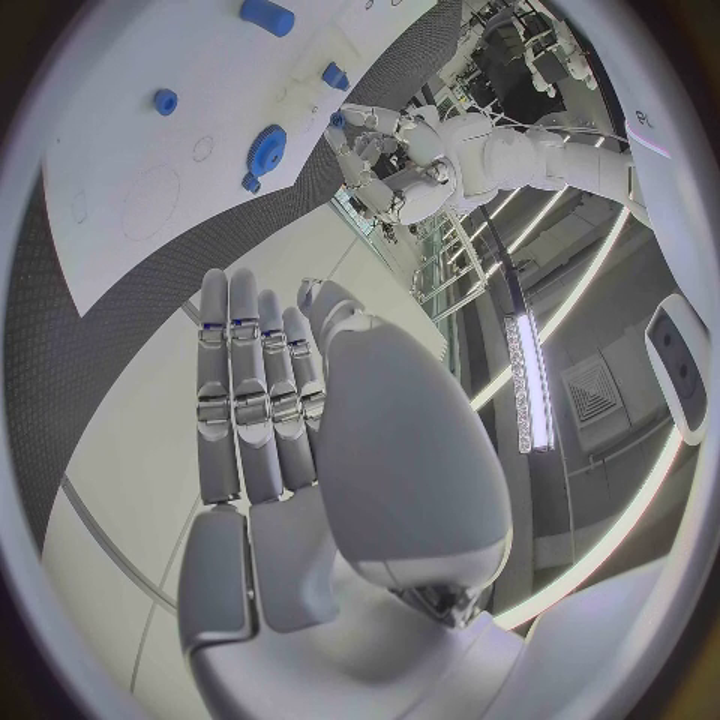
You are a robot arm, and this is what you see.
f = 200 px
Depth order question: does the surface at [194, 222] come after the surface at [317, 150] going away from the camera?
No
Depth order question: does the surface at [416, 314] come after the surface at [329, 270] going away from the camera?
Yes
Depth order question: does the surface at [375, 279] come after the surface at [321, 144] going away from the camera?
Yes
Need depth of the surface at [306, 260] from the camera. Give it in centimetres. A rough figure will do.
94 cm
